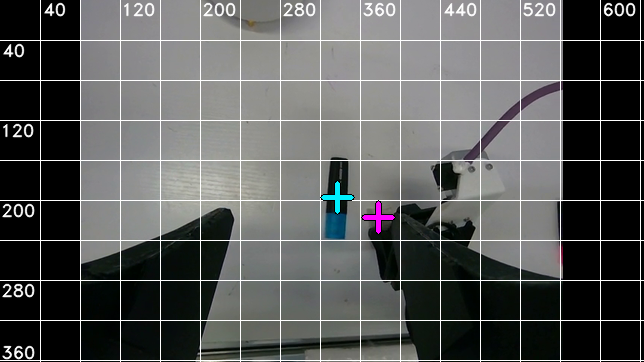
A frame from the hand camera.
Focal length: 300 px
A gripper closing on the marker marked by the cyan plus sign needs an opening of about 25 millimetres.
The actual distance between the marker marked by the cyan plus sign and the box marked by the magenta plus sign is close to 67 millimetres.
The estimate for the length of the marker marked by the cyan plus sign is 104 millimetres.
